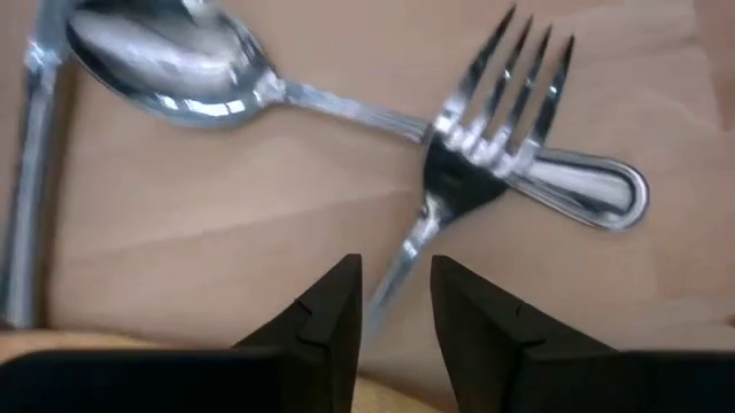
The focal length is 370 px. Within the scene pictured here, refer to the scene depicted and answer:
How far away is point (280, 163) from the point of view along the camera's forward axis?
0.13 metres

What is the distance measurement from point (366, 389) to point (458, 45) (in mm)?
113

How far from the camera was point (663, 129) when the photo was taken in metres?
0.11

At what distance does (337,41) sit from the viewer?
0.409 ft

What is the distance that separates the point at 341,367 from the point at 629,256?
0.10 metres

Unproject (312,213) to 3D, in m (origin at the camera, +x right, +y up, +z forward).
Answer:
(-0.018, -0.003, 0.125)

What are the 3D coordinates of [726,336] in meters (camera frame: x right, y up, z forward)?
(0.108, -0.040, 0.111)

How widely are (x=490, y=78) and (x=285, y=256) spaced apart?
8.9 cm

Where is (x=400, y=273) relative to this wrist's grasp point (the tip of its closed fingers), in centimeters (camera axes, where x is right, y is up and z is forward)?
(0.0, -0.4, 1.1)

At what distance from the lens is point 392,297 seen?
122mm

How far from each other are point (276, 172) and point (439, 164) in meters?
0.05

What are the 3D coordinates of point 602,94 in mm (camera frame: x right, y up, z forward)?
(74, 34, 115)

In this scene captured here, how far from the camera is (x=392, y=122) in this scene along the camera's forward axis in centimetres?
12.2

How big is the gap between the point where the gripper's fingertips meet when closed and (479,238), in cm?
2.9

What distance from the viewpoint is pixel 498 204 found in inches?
4.66

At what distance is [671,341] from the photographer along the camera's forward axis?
11.3 centimetres

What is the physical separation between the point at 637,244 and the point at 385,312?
0.267ft

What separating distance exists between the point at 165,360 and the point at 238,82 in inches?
4.30

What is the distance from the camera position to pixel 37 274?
0.13 meters

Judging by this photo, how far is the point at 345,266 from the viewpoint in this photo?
9.0 centimetres

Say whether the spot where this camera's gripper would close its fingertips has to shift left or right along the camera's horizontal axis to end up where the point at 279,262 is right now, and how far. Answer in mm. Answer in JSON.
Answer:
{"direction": "left", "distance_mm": 40}

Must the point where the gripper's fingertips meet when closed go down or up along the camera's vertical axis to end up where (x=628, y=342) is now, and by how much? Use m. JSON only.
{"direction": "down", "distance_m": 0.024}
